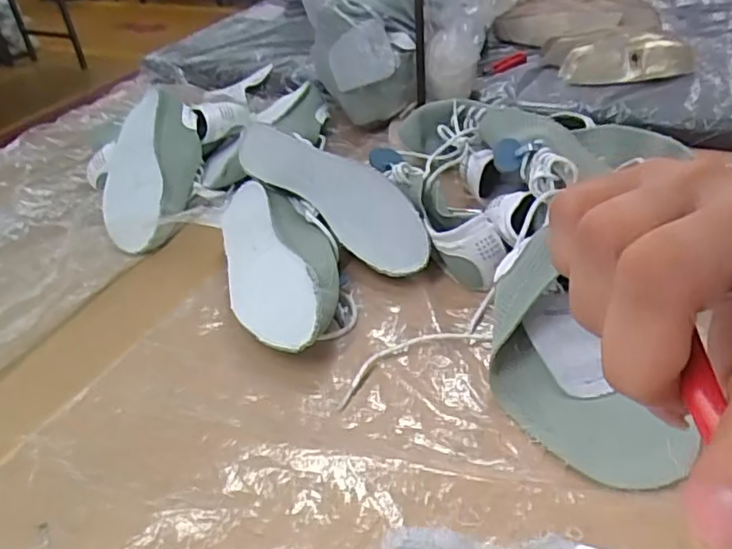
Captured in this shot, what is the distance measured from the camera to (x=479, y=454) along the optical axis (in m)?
0.426

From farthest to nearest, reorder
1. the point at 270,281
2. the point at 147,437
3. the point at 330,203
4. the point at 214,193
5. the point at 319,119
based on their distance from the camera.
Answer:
the point at 319,119, the point at 214,193, the point at 330,203, the point at 270,281, the point at 147,437

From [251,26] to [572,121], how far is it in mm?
841

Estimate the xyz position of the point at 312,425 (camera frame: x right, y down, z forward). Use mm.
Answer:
(-40, 114, 460)

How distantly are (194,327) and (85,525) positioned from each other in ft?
0.639

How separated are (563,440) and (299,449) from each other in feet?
0.605

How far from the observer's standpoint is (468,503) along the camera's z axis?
0.394 metres

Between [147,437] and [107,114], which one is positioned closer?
[147,437]

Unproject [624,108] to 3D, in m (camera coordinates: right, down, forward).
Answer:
(0.324, -0.209, 0.767)

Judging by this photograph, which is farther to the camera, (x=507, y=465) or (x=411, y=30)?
(x=411, y=30)

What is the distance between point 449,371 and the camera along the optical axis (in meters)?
0.488

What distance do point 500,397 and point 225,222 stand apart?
0.339m

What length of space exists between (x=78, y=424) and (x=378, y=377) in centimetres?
23.9

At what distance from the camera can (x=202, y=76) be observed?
1054 mm

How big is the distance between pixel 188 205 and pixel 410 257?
306mm

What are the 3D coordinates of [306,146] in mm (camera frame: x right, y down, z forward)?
(-60, -129, 617)

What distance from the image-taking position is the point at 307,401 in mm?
478

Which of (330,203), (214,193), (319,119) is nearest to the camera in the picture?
(330,203)

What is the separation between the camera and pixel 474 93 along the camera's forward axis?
84.5 cm

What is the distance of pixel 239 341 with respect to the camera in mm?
535

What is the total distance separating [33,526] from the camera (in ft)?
1.354

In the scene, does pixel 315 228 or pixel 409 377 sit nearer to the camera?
pixel 409 377

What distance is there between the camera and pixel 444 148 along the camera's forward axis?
68.4 centimetres
